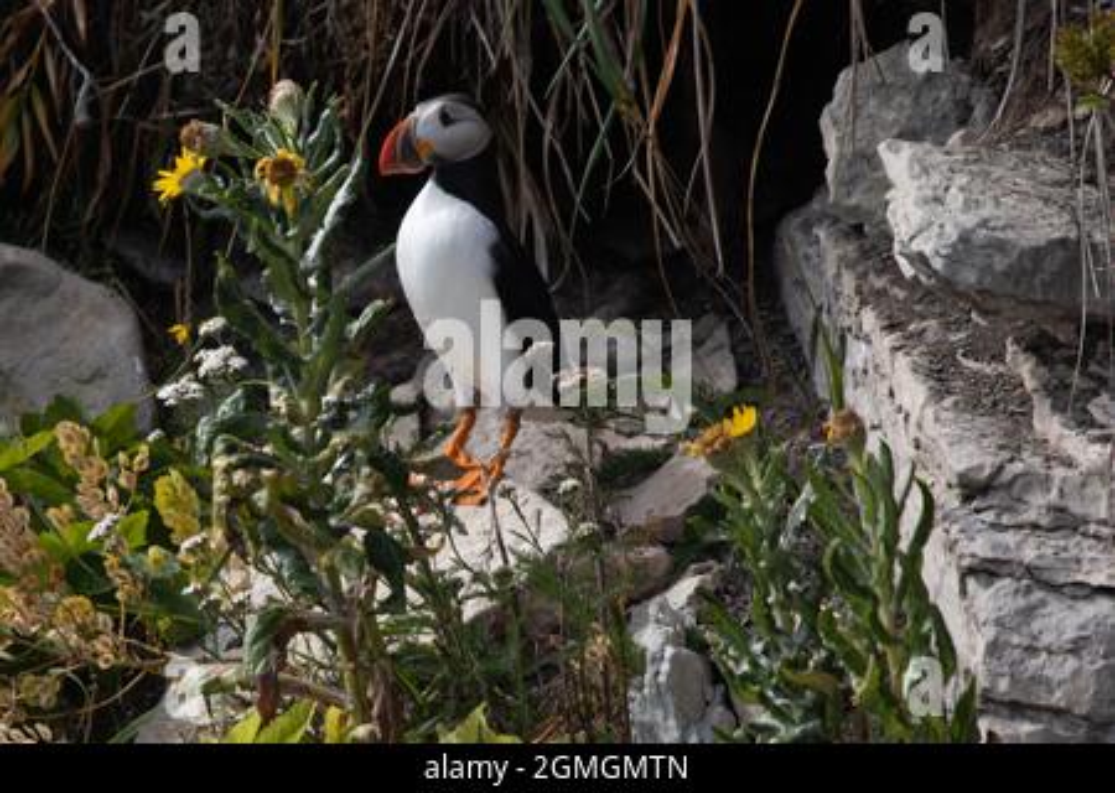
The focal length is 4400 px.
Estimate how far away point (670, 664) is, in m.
4.95
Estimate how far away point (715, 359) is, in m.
7.37
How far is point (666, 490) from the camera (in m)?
6.51
